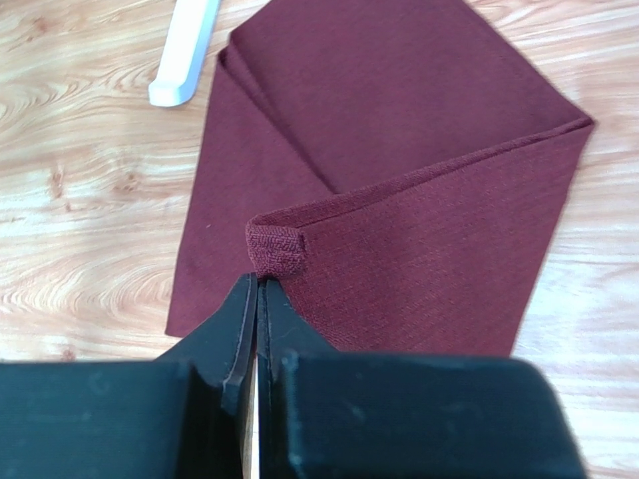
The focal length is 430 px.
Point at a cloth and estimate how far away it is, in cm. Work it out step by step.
Location: (391, 150)
Opposite edges: (200, 157), (568, 189)
Span in the image = √((568 - 200)² + (189 - 157)²) = 369 px
Actual span ≈ 26.2 cm
Depth = focal length × actual span / span in the image = 430 × 26.2 / 369 = 30.5 cm
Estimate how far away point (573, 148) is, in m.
0.26
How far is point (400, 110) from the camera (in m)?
0.31
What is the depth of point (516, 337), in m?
0.26
